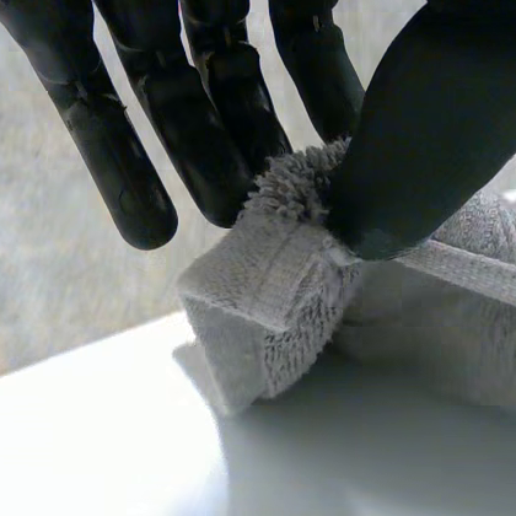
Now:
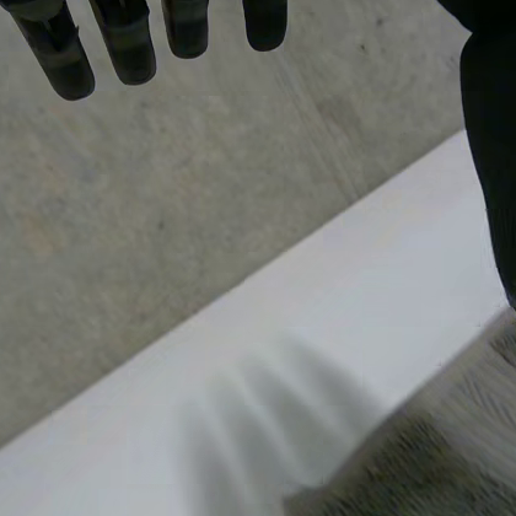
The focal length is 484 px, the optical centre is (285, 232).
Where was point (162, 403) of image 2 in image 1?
[177, 354]
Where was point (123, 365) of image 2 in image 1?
[147, 324]
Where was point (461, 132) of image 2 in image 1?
[494, 199]
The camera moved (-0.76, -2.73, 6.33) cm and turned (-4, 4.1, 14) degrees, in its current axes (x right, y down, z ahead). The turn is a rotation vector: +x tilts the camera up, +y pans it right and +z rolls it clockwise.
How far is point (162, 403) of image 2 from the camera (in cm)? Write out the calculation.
Match in image 1: (177, 354)
Lens distortion: small
Without the rotation = (177, 354) rotated by (4, -4.1, -14) degrees = (171, 347)
Parallax in y = 347 - 403 = -56 px
Pixels from centre = 347 - 232 = 115 px
Depth = (focal length * move down - pixels from centre * move ahead) / parallax = (484 * (-2.73) - 115 * 6.33) / (-56) = (-1321.32 - 727.95) / (-56) = -2049.27 / (-56) = 36.6 cm
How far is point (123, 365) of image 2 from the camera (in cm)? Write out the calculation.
Match in image 1: (147, 324)
Lens distortion: small
Without the rotation = (147, 324) rotated by (4, -4.1, -14) degrees = (134, 326)
Parallax in y = 326 - 365 = -39 px
Pixels from centre = 326 - 232 = 94 px
Depth = (focal length * move down - pixels from centre * move ahead) / parallax = (484 * (-2.73) - 94 * 6.33) / (-39) = (-1321.32 - 595.02) / (-39) = -1916.34 / (-39) = 49.1 cm
